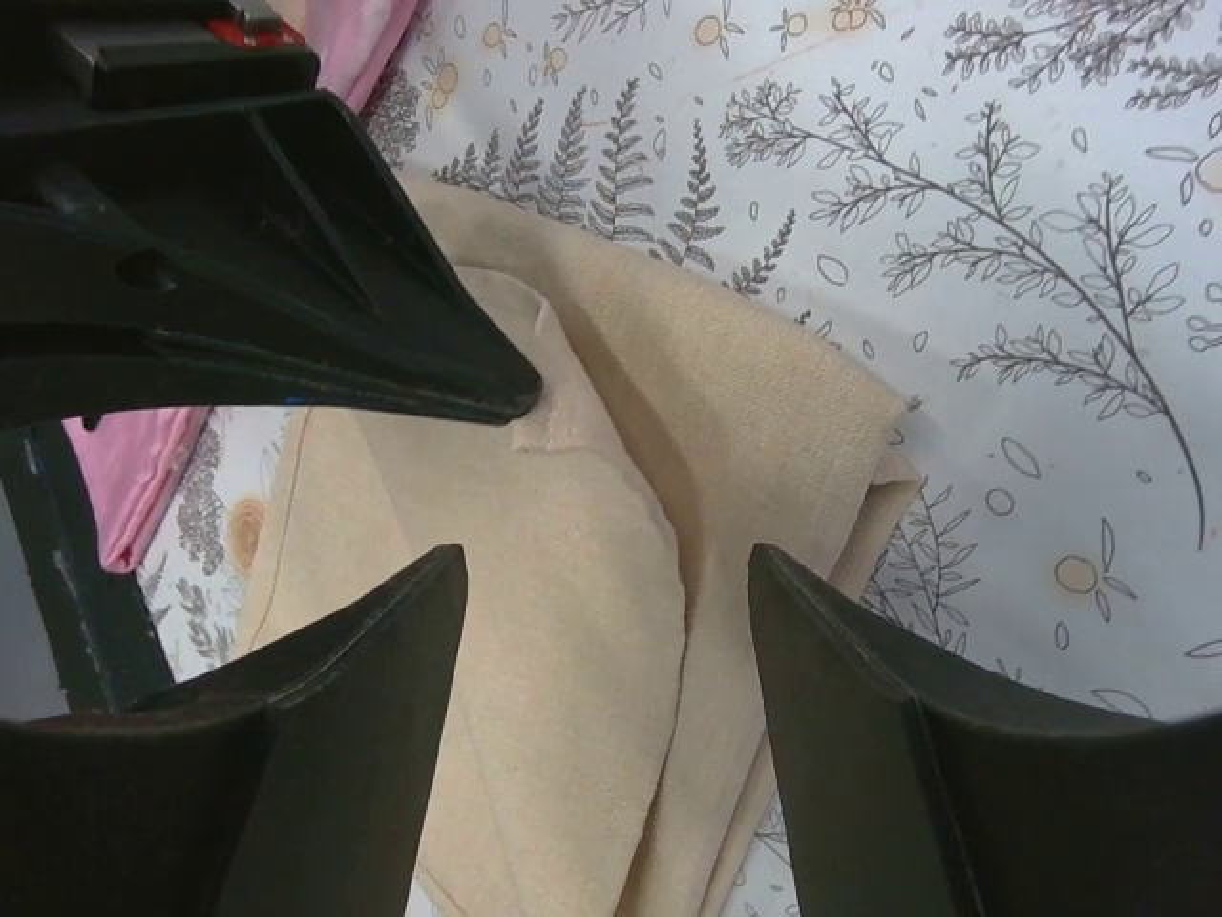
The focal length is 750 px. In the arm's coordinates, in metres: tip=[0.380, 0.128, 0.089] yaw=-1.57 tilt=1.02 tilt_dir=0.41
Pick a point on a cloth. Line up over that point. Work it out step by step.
Cloth: at (753, 449)
Spot straight below the gripper: (725, 544)
Error right in the image ≈ 0.011 m
Error up in the image ≈ 0.024 m
Image right, in the arm's axes = (cos(yaw), sin(yaw)) = (cos(-1.57), sin(-1.57)) = (0.001, -1.000)
Image up, in the arm's axes = (-sin(yaw), cos(yaw)) = (1.000, 0.001)
Move = error right × image right + error up × image up = 0.011 × (0.001, -1.000) + 0.024 × (1.000, 0.001) = (0.024, -0.011) m
Target = tip + move = (0.380, 0.128) + (0.024, -0.011) = (0.404, 0.117) m
Length of the move = √(0.024² + (-0.011)²) = 0.026 m
Lined up to begin with (within 0.02 m)? 0.026 ≥ 0.02, so no
